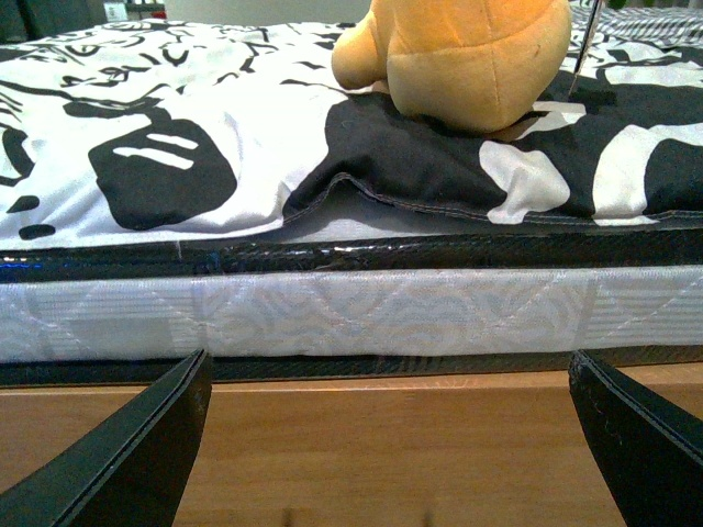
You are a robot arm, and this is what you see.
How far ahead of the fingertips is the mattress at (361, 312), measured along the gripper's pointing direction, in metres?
0.117
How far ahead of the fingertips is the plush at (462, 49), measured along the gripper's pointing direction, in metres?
0.161
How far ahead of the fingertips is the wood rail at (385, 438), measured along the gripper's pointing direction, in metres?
0.100
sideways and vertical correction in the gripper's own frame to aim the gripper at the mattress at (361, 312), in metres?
left 0.003 / down 0.070
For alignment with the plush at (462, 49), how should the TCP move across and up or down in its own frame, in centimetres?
right 4.6 / up 5.6
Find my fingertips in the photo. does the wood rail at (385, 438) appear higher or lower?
lower
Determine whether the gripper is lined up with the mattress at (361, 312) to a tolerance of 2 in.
nope
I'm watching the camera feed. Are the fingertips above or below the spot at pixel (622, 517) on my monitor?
above
